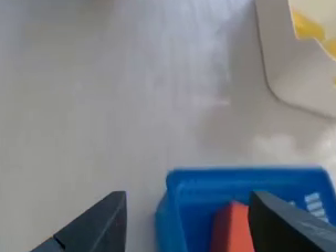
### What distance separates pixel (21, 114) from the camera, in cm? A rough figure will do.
Roughly 27cm.

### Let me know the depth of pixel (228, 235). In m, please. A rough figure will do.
Roughly 0.26m.

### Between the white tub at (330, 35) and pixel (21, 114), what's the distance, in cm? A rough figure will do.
Roughly 42cm.

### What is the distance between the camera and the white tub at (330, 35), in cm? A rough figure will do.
Roughly 49cm.

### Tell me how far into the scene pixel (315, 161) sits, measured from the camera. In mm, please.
Roughly 384mm.

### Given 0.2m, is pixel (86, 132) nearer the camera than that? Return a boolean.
False

